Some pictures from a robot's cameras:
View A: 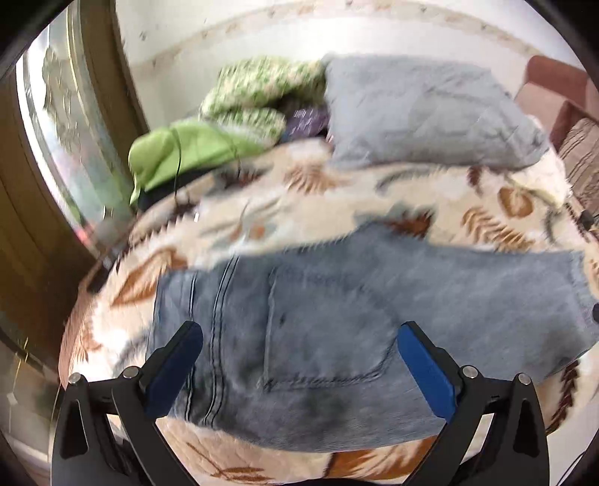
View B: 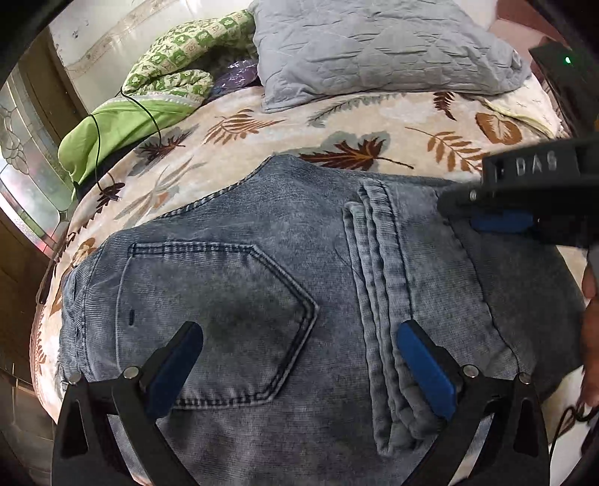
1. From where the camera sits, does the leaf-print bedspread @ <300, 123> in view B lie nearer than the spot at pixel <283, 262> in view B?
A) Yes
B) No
B
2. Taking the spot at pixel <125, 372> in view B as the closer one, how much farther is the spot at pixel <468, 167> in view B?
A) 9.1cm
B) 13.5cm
B
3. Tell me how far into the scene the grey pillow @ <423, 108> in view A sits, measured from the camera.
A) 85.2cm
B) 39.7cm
B
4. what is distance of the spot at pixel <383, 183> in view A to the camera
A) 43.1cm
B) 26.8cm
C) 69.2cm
A
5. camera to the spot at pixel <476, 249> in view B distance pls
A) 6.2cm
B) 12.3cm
B
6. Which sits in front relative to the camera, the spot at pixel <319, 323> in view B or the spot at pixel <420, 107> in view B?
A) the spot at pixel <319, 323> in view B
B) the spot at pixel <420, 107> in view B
A
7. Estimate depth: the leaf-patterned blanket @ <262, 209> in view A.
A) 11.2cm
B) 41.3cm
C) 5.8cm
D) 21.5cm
B
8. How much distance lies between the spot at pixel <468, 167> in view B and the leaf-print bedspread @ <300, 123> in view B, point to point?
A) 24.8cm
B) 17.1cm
A
